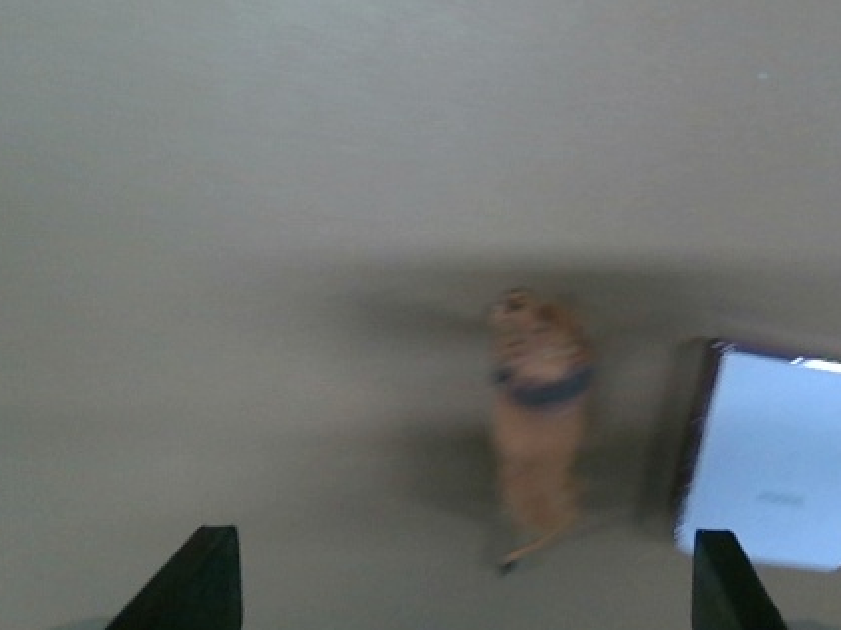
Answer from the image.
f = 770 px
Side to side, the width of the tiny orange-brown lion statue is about 3.1 centimeters.
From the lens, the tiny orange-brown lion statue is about 24.1 centimeters away.
